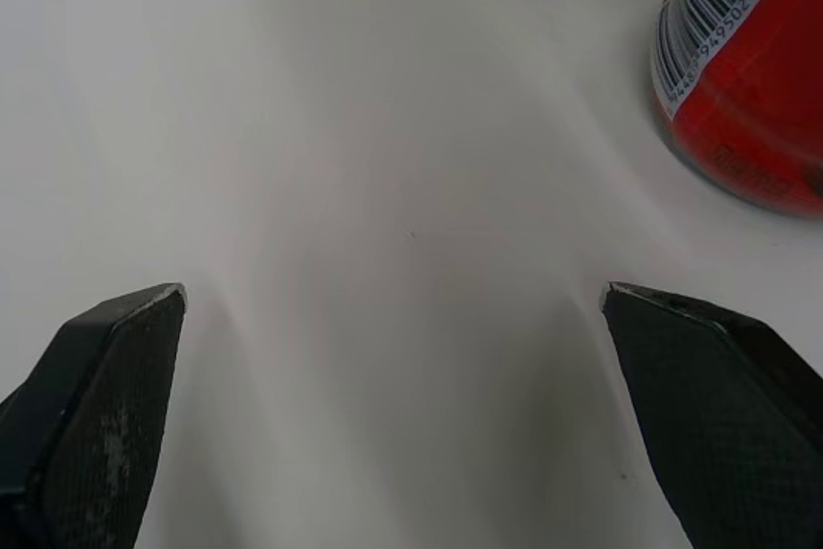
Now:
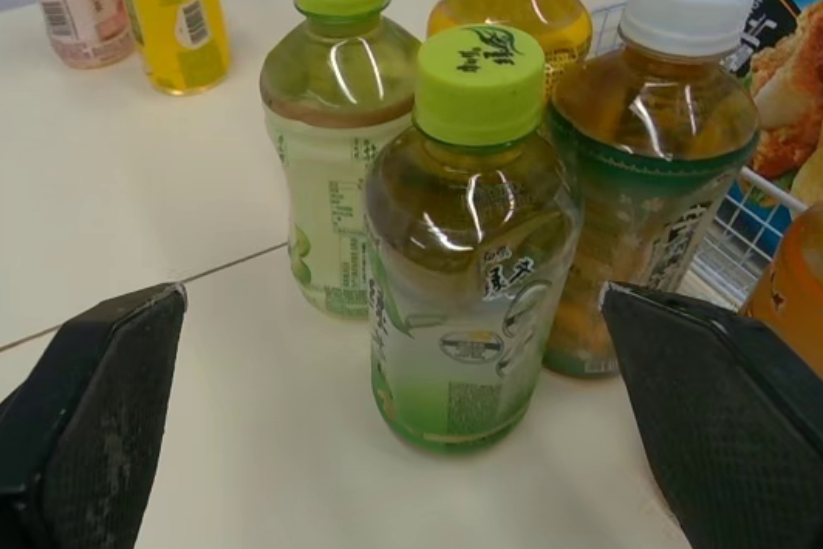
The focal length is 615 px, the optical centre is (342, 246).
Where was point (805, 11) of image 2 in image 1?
out of view
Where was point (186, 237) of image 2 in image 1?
out of view
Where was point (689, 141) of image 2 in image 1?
out of view
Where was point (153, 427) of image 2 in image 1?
on the gripper
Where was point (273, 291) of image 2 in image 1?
out of view
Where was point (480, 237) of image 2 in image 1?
out of view
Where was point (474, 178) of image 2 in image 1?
out of view
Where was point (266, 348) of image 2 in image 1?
out of view
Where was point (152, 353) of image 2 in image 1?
on the gripper
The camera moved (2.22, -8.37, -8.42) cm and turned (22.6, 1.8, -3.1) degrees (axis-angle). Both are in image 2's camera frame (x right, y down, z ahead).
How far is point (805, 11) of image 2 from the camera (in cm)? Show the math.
Same point in image 1: out of view, so can't triangulate
Depth by eye ≈ 25.1 cm
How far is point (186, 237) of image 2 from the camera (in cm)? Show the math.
Same point in image 1: out of view, so can't triangulate
Depth by eye ≈ 32.5 cm
